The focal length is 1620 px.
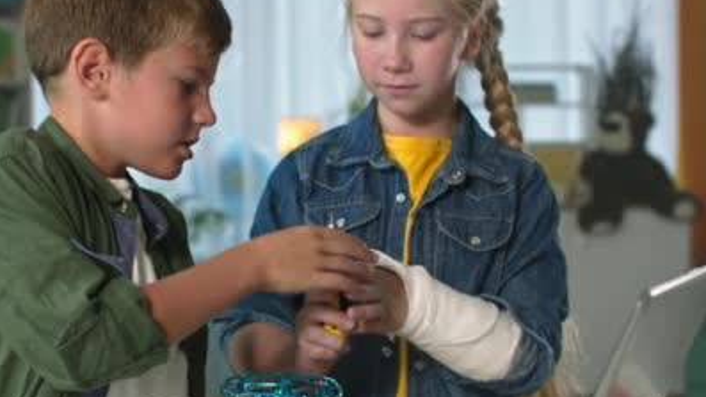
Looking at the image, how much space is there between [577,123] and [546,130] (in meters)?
0.11

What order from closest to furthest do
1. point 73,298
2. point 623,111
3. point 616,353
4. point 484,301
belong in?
point 616,353
point 73,298
point 484,301
point 623,111

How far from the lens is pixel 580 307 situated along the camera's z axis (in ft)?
17.5

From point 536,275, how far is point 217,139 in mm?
4407

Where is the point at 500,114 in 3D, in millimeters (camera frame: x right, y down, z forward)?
(175, -99, 1941)

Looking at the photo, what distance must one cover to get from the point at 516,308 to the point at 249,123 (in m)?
4.44

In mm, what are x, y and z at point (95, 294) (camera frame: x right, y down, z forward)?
(-213, 79, 1331)

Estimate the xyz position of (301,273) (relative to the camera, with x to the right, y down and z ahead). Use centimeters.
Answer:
(-5, 7, 145)

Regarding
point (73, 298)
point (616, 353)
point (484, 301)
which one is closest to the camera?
point (616, 353)

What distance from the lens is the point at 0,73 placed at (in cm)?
591

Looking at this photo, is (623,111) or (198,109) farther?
(623,111)

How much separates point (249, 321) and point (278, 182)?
0.19 m

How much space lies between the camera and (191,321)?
137 centimetres

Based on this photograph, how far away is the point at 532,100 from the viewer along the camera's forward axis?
18.8 ft

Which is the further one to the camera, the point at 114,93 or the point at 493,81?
the point at 493,81

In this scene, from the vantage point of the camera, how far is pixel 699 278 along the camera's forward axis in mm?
1260

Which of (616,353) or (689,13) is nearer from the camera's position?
(616,353)

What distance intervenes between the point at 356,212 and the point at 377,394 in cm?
20

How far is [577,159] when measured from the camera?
18.1 ft

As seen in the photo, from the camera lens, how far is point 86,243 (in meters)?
1.48

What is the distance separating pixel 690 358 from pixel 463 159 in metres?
3.34

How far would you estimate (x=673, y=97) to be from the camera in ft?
19.3

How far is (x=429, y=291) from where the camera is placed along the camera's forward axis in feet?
5.28
